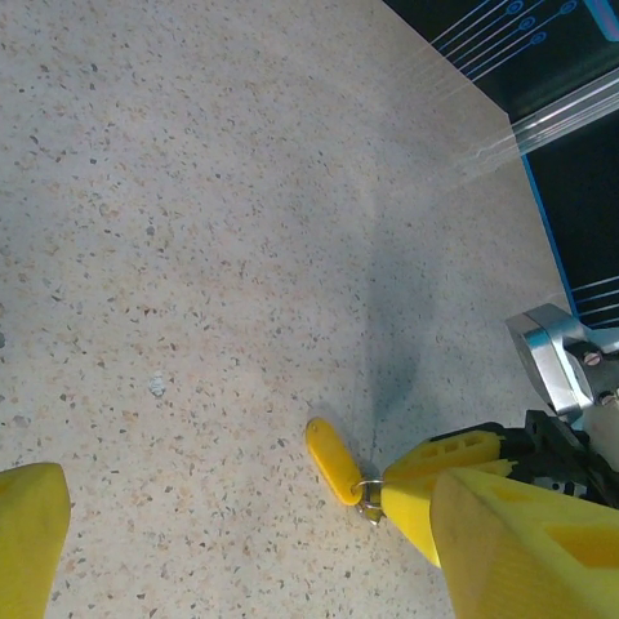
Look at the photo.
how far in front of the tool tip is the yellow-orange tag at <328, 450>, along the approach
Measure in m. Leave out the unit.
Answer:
0.130
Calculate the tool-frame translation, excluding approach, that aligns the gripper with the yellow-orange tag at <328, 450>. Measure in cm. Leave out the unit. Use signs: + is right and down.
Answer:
+4.1, +11.0
